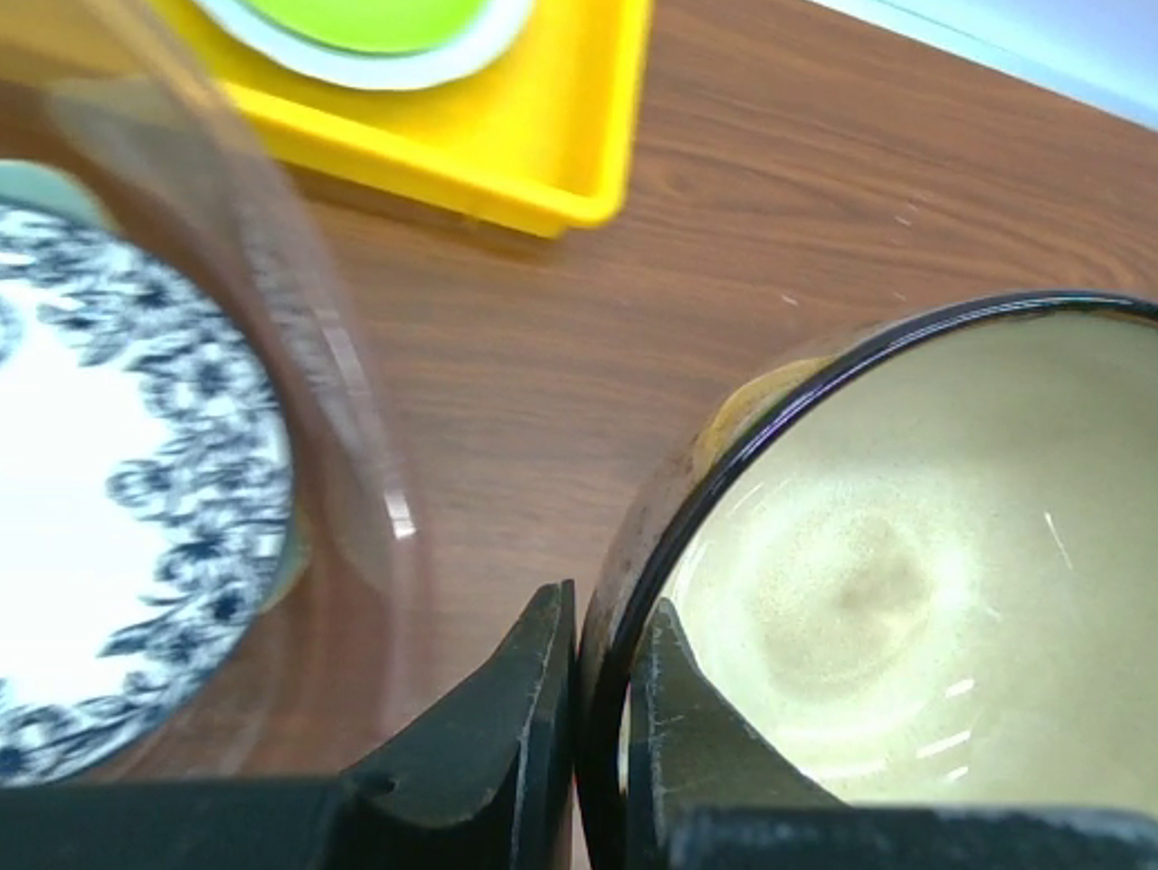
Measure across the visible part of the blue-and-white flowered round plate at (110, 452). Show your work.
Physical size ~ 19.4 cm
Edge pixels: (110, 235), (110, 752)
Size in pixels = 752 - 235 = 517 px
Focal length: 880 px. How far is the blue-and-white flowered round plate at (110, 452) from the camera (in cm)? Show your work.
Distance = focal length * physical size / size in pixels = 880 * 19.4 / 517 = 33.0 cm
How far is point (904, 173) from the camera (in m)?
0.59
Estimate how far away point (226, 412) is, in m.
0.34
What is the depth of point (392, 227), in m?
0.45
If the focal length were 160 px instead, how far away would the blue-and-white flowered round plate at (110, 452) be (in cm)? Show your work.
Distance = focal length * physical size / size in pixels = 160 * 19.4 / 517 = 6.0 cm
